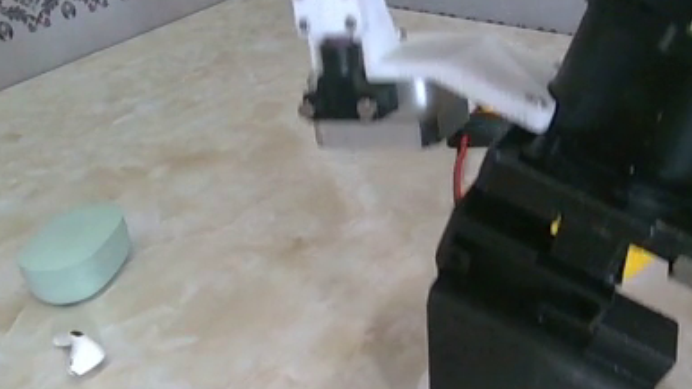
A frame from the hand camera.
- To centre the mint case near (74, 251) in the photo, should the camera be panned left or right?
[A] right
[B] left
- B
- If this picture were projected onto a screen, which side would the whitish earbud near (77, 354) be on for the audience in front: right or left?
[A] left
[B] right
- A
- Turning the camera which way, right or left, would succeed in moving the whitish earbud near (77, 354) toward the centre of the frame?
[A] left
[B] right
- A
